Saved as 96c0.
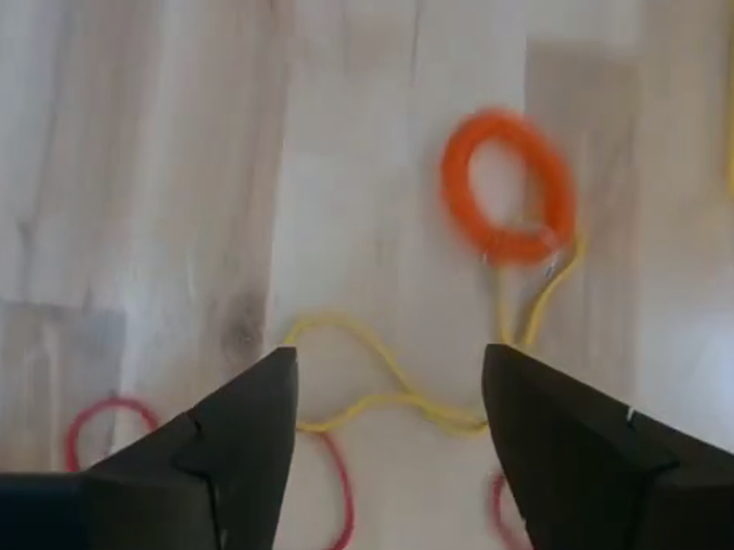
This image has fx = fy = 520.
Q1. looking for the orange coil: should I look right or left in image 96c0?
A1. right

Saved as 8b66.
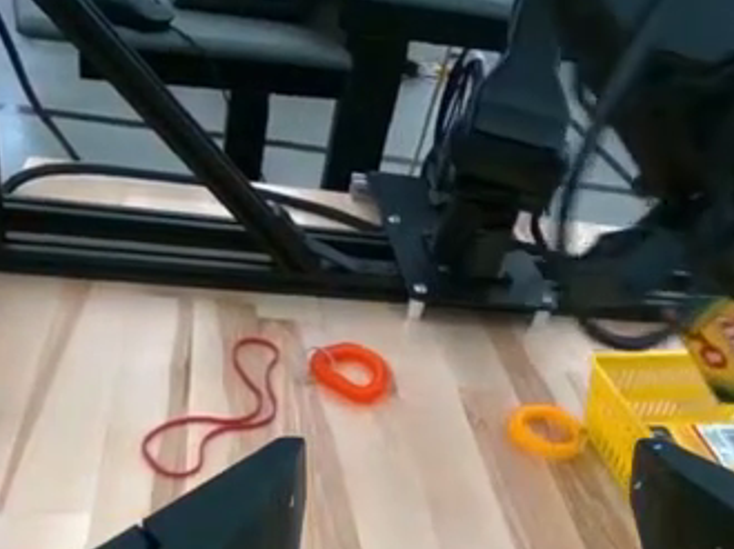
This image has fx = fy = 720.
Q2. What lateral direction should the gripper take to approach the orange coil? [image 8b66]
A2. right

